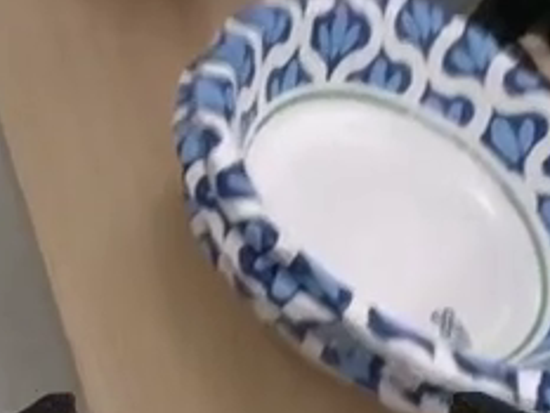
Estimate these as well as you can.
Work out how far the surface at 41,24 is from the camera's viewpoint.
13.6 inches, roughly.
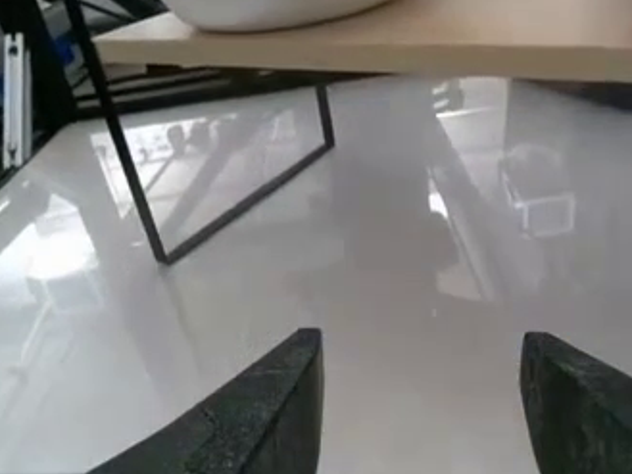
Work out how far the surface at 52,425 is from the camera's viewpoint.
12.8 inches, roughly.
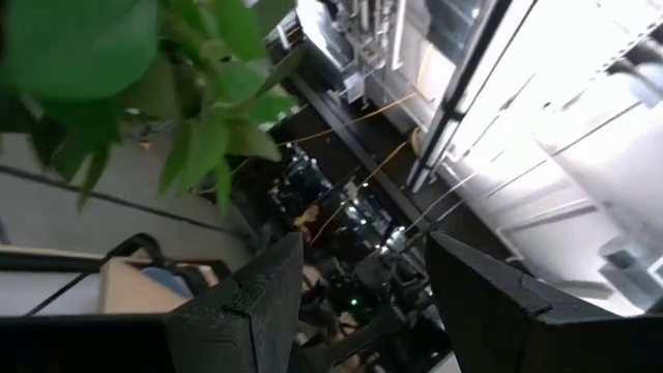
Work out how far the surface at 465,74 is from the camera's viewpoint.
96.3 inches, roughly.
